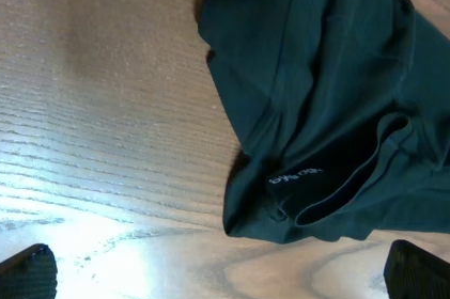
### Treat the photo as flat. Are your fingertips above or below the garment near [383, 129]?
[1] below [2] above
1

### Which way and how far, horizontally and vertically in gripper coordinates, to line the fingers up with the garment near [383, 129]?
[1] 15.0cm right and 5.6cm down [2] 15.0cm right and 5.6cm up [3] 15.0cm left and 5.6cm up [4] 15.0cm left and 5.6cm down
1

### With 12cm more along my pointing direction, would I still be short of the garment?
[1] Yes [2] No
1

